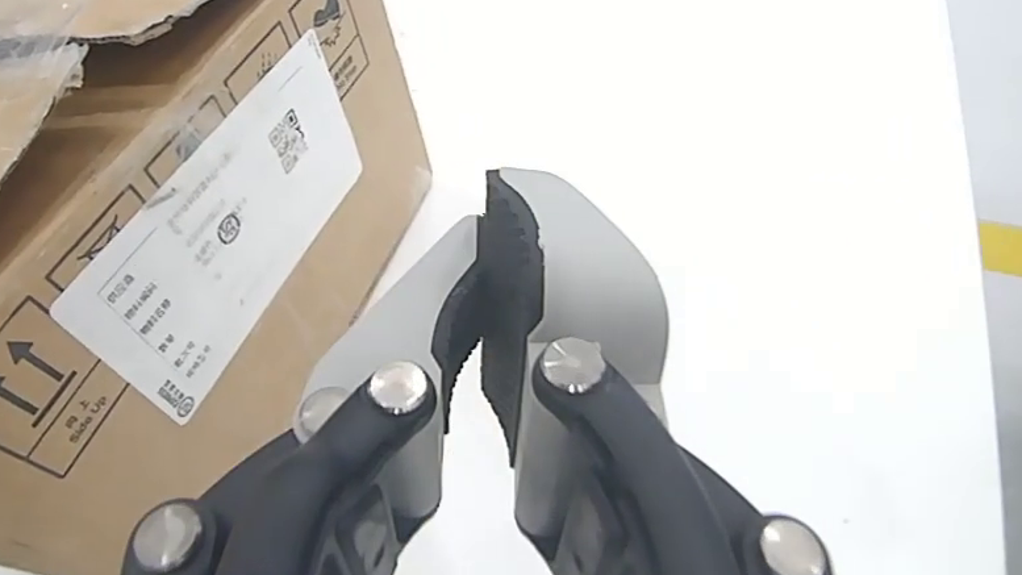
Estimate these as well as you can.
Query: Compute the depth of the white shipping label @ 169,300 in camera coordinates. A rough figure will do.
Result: 20cm
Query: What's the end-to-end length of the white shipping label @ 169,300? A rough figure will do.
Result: 13cm
